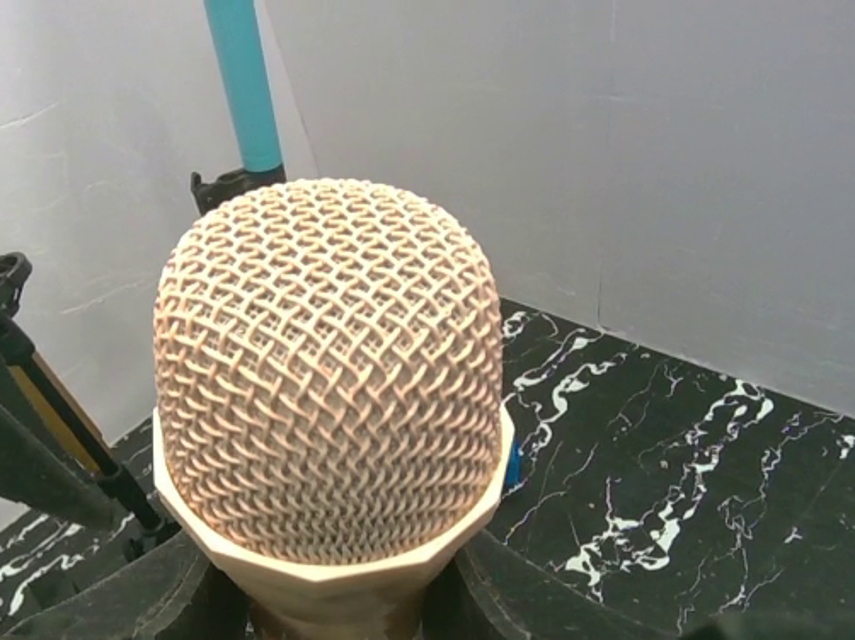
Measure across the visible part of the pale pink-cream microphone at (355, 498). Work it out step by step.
Actual size ≈ 4.4 cm
Edge pixels: (162, 498), (498, 498)
Size in the image = 498 - 162 = 336 px
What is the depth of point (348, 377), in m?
0.07
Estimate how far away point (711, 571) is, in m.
0.48
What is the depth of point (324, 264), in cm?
7.1
